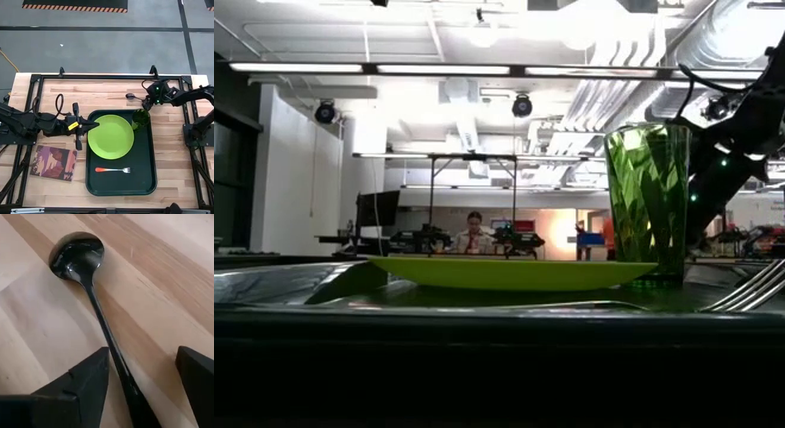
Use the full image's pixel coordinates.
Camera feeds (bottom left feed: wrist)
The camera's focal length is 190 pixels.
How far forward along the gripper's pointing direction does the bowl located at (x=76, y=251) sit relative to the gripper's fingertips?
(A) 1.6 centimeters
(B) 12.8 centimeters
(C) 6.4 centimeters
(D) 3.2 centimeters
D
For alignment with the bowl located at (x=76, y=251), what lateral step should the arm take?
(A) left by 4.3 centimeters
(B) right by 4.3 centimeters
A
